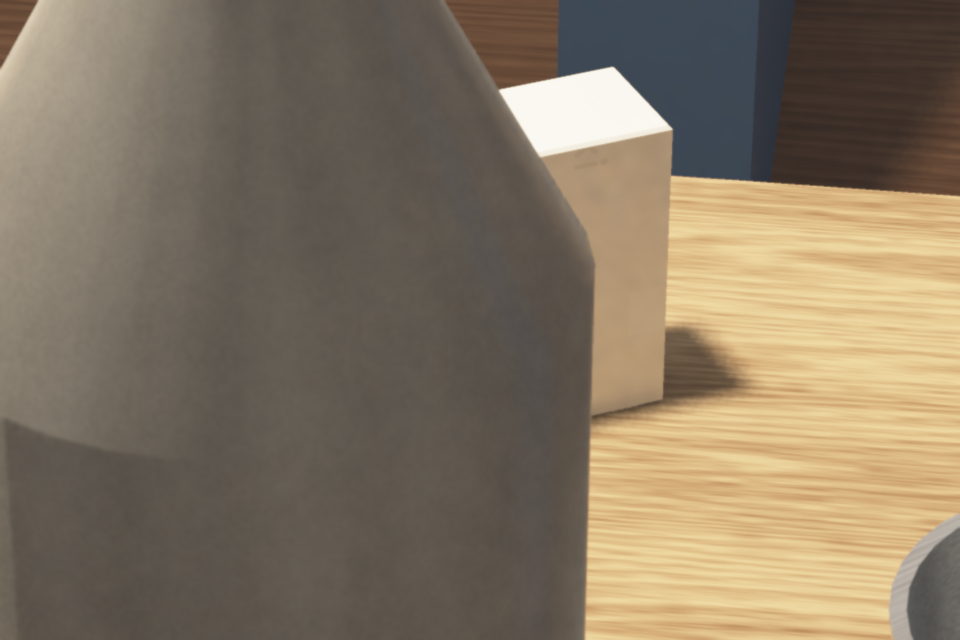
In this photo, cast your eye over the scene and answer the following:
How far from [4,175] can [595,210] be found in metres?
0.399

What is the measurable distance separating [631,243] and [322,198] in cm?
41.4

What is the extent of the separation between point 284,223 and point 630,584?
389 millimetres

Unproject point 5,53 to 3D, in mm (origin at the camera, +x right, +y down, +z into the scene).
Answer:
(-273, -154, 2372)

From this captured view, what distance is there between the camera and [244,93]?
0.479 meters

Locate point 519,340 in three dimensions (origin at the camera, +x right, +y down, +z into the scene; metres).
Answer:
(0.005, 0.002, 0.497)

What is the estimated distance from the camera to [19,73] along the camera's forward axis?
497 millimetres

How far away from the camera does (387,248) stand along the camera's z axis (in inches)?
19.10

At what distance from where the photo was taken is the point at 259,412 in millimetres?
482

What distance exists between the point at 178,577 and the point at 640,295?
1.370ft

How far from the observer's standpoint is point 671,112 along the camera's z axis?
197.3cm

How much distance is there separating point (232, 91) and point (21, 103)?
1.19 inches

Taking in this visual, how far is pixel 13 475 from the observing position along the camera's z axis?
49.4cm

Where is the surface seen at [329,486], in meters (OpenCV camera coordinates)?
(-0.018, 0.020, 0.486)

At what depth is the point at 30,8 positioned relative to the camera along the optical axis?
2420 millimetres

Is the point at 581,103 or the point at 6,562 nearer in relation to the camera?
the point at 6,562

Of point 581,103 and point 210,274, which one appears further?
point 581,103

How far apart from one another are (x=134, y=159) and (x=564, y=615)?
89 millimetres

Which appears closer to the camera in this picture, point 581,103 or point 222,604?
point 222,604

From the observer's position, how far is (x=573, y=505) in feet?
1.709

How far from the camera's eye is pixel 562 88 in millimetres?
895
